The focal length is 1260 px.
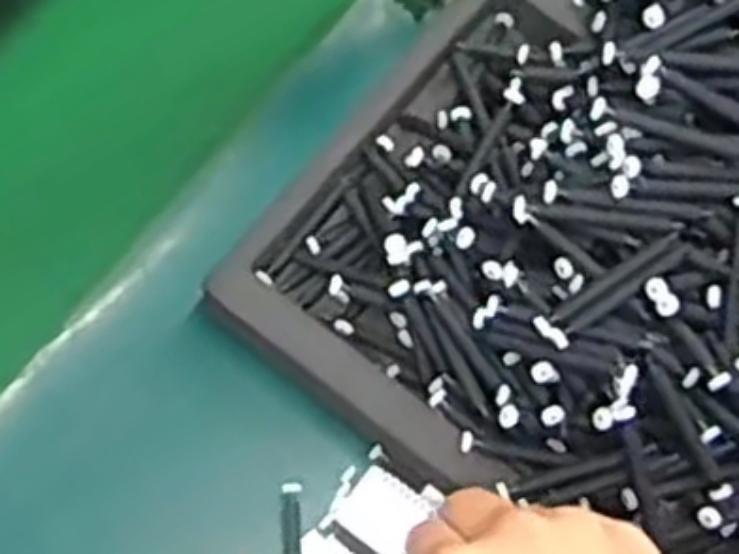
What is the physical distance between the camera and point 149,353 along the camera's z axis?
0.557 m

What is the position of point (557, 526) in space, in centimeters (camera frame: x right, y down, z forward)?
(6.5, 8.8, 45.4)

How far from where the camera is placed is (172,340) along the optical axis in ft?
1.839

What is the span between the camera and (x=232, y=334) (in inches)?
22.21

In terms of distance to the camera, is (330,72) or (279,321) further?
(330,72)

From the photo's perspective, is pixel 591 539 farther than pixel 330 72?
No

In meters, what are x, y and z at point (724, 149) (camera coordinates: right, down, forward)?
(0.138, -0.049, 0.529)

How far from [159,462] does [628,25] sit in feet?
0.917

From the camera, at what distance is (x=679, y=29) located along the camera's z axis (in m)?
0.554

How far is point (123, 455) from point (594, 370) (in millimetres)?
202

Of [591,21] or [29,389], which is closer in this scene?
[29,389]

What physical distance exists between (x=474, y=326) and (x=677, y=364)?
0.080 m

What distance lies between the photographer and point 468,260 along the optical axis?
54.1 centimetres

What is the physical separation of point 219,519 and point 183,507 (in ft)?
0.054

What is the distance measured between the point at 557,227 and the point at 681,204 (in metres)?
0.049

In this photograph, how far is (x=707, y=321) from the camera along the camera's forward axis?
20.50 inches

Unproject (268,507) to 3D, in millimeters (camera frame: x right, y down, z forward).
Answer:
(-44, 102, 550)

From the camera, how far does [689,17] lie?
55.7 cm

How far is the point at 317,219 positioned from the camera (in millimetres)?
573

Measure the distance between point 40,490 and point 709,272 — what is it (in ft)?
0.954

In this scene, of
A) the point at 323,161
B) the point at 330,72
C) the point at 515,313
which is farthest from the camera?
the point at 330,72

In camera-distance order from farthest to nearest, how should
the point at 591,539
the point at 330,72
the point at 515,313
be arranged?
the point at 330,72, the point at 515,313, the point at 591,539

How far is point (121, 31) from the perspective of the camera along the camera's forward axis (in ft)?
2.153
